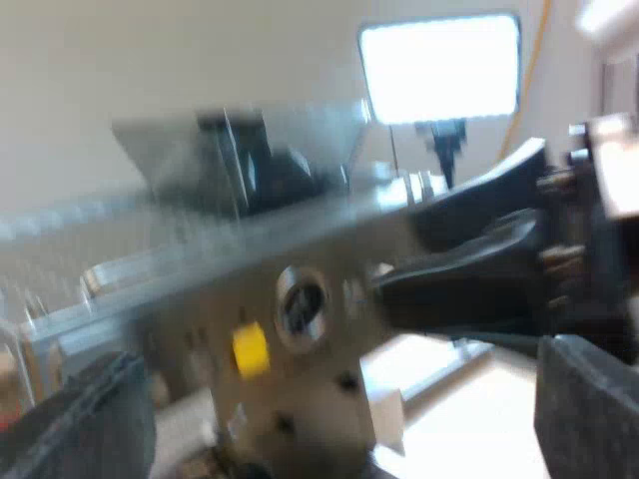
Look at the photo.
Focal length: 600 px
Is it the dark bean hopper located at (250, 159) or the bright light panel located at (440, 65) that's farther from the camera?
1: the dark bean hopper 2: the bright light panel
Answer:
2
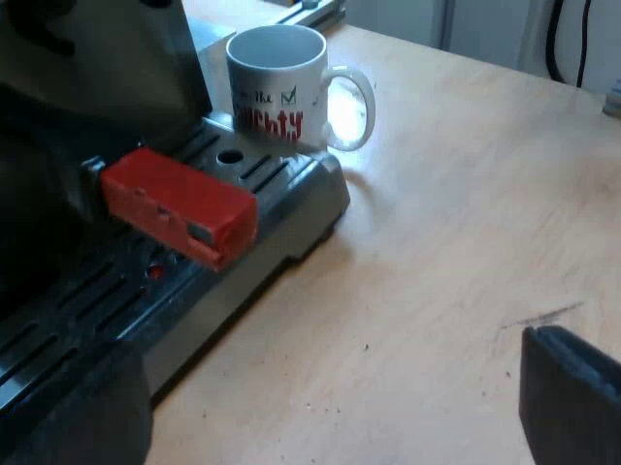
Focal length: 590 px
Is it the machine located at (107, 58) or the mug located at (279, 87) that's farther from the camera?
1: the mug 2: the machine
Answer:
1
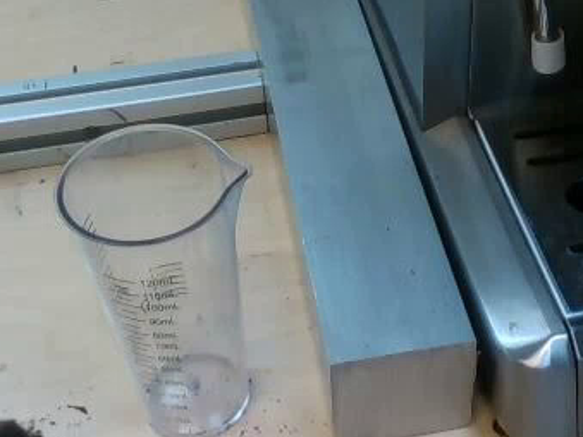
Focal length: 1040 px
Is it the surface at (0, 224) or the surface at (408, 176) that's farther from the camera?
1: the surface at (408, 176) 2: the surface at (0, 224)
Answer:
2
